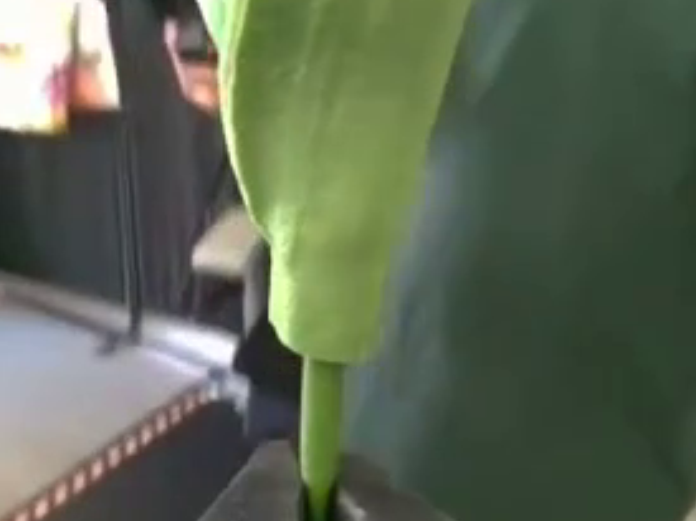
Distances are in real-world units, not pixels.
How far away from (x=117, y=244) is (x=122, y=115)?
1.479 feet

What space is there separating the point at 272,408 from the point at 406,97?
4.587 feet

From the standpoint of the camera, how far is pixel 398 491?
0.09 m

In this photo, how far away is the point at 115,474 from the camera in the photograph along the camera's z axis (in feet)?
6.68

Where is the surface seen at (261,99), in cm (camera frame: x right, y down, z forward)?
(-0.9, -1.6, 8.4)

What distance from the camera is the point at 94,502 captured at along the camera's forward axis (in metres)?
1.93

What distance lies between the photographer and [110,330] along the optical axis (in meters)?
2.78

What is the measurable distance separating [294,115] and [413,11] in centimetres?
1.5

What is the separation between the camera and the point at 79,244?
2.78 m

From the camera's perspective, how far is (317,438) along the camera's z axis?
0.10m

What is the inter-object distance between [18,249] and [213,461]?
50.53 inches

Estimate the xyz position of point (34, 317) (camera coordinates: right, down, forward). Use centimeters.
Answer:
(-113.7, 20.2, 284.2)

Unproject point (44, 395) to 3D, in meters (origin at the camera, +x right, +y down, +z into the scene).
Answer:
(-0.922, 0.408, 2.367)

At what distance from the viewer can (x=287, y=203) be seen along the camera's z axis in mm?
87

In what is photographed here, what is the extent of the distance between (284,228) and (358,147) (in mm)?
11

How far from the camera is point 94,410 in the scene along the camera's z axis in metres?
2.32

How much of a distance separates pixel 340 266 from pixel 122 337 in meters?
2.78

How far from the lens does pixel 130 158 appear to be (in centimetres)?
256.7
